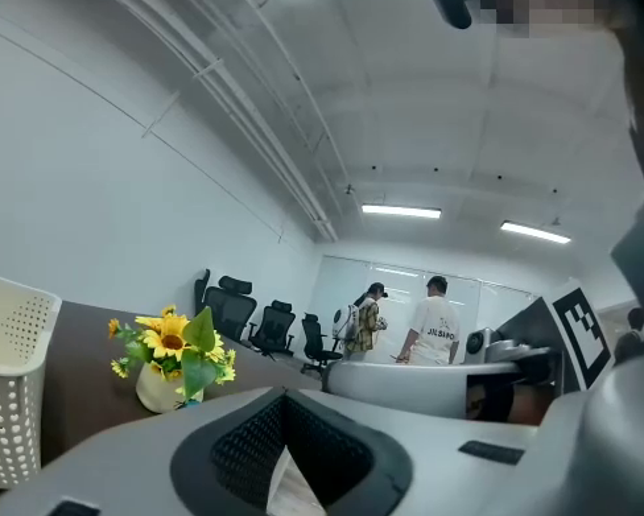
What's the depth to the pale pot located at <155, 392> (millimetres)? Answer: It's about 199 millimetres away.
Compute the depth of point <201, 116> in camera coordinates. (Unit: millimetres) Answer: The camera is 1704 millimetres from point <201, 116>.
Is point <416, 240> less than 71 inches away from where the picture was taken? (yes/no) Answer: no
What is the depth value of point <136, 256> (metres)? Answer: Looks like 1.297 metres.
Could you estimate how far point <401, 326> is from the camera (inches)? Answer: 133.9 inches from the camera.
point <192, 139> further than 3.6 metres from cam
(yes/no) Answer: no
